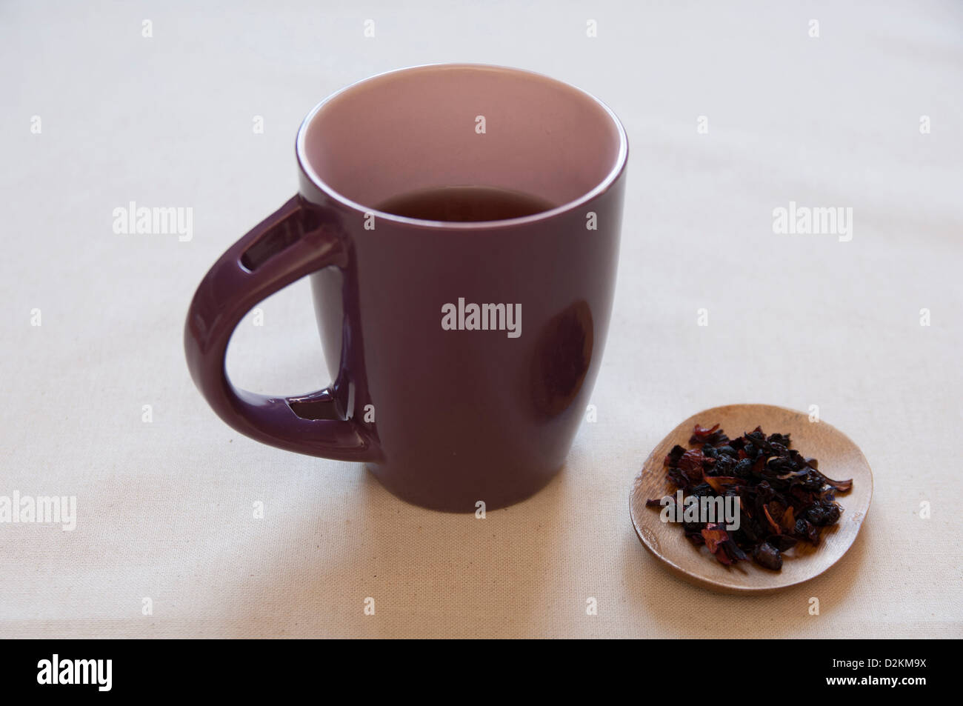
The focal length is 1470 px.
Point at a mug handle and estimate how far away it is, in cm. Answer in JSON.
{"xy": [234, 299], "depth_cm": 37.2}
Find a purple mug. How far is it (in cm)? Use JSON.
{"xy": [434, 288], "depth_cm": 36.8}
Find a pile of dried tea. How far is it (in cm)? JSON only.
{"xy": [758, 491], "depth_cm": 41.1}
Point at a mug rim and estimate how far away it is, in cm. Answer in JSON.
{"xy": [462, 224], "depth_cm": 35.9}
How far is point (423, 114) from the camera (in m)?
0.429
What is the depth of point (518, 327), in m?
0.377
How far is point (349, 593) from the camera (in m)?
0.408
